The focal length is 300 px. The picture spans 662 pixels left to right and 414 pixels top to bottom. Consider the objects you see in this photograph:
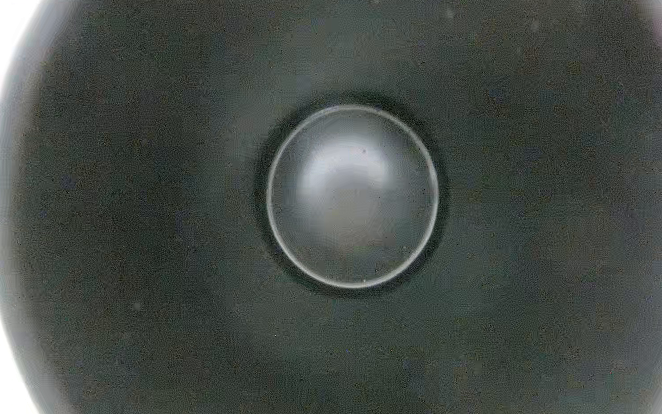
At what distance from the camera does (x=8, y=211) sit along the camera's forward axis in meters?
0.05

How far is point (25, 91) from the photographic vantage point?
2.01 inches

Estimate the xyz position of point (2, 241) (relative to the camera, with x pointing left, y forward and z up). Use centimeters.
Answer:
(4.8, 4.9, -0.5)

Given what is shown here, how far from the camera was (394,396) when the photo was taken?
0.09 meters

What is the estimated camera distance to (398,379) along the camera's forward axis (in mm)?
85

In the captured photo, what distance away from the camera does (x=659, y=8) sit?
0.149 ft

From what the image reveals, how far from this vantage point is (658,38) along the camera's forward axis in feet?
0.15

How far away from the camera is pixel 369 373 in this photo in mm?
84

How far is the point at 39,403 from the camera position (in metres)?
0.05

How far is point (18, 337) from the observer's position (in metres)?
0.05
